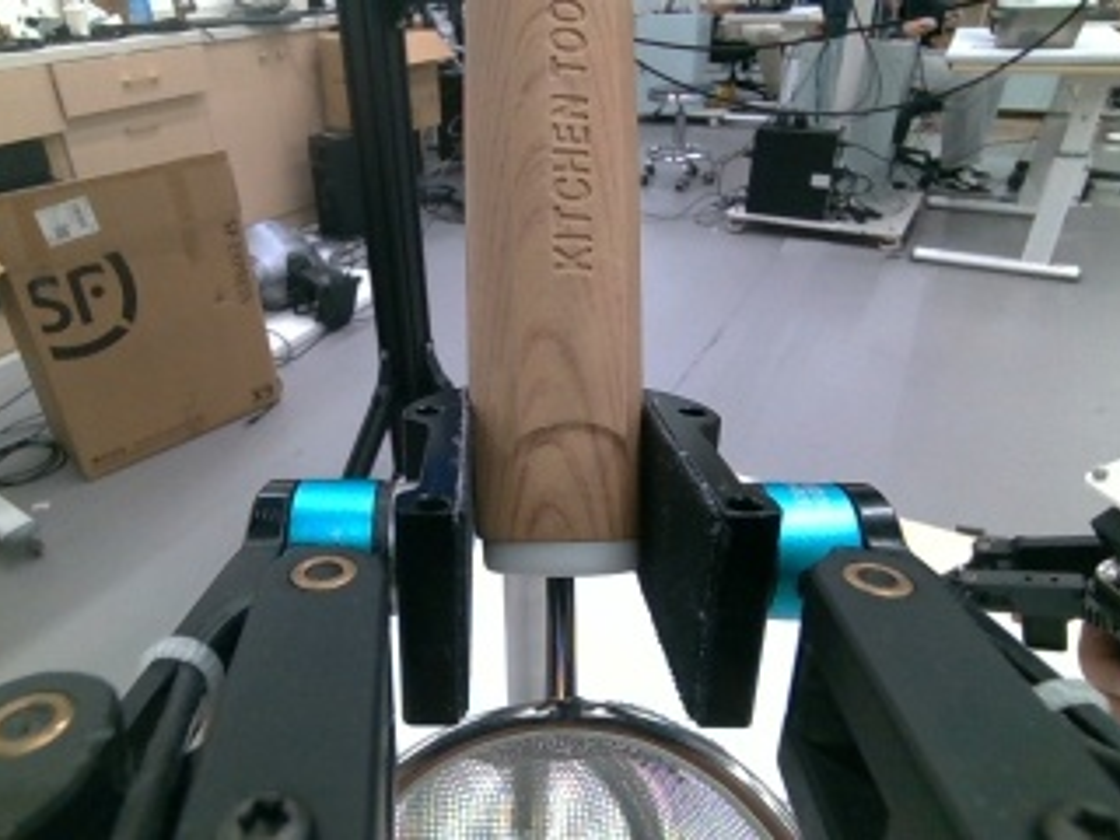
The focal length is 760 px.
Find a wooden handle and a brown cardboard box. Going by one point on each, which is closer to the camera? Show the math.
Wooden handle: pixel (579, 505), depth ≈ 10.1 cm
Brown cardboard box: pixel (131, 306), depth ≈ 169.8 cm
Comparison: 10.1 < 169.8
Closer: wooden handle
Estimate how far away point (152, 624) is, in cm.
139.0
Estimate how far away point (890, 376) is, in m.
2.150
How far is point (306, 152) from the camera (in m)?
3.178
